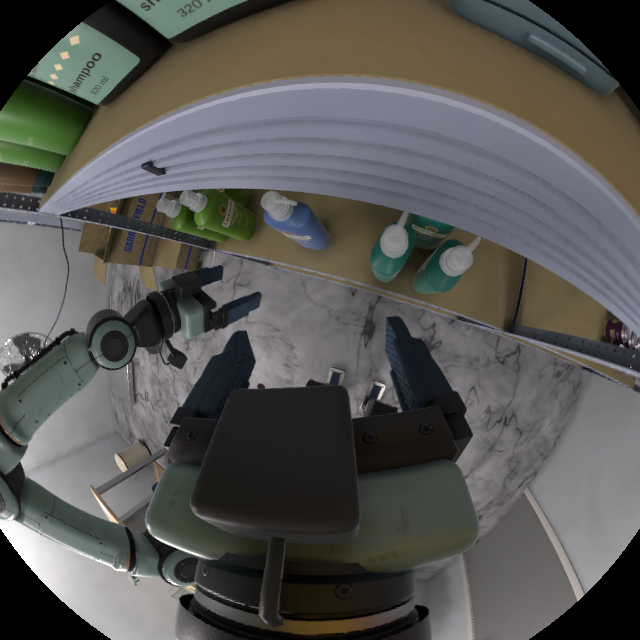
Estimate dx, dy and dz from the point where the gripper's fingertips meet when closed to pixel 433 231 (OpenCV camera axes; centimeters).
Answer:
(20.4, -17.2, 19.6)

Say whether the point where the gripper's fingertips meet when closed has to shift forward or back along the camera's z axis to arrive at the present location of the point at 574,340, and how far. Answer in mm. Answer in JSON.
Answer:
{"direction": "forward", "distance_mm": 57}

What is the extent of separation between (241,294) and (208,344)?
0.385 m

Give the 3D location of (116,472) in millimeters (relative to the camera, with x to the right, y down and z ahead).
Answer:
(-2127, 1594, 1336)

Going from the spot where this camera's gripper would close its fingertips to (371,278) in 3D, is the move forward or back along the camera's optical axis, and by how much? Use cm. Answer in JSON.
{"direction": "forward", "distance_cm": 37.5}

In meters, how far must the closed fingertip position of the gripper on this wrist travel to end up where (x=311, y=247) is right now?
0.420

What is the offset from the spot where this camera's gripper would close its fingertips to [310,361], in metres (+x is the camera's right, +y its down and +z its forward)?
(-0.044, 0.186, 0.942)

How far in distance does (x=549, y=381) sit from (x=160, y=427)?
2796 millimetres

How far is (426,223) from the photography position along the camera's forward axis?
1.089ft

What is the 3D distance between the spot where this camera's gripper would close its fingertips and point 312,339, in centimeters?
93.4

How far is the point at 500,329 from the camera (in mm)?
455

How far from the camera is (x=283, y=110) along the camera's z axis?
0.095 feet

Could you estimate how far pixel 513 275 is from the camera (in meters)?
0.434

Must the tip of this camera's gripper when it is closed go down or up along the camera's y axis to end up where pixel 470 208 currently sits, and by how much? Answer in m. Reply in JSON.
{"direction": "up", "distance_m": 0.043}

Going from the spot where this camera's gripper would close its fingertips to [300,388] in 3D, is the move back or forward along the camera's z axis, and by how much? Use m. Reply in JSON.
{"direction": "back", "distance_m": 0.103}

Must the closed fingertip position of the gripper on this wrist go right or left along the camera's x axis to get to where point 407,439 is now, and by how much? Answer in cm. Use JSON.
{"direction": "right", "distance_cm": 2.8}

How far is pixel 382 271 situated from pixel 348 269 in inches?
8.31

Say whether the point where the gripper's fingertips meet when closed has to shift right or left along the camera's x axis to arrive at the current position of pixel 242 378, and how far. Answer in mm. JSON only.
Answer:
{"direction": "left", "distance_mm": 47}

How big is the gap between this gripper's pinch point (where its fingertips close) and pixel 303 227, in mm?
277

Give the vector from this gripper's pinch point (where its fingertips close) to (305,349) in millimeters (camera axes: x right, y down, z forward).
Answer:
(-68, 128, 943)
